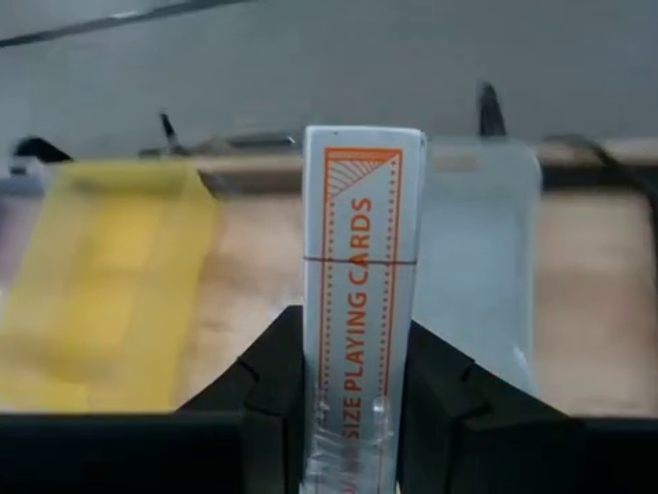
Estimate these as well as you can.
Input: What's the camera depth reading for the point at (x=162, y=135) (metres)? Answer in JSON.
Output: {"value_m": 1.80}
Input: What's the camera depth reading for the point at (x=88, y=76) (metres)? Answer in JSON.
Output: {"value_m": 2.12}
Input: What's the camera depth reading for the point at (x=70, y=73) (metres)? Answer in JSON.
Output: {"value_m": 2.17}
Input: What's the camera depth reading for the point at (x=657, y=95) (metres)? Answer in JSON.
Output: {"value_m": 1.27}
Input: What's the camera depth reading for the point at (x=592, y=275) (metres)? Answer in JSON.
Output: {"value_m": 0.36}
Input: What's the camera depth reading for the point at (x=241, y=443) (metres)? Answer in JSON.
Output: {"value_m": 0.04}
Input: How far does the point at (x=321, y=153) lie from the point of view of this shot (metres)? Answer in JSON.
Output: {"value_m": 0.07}
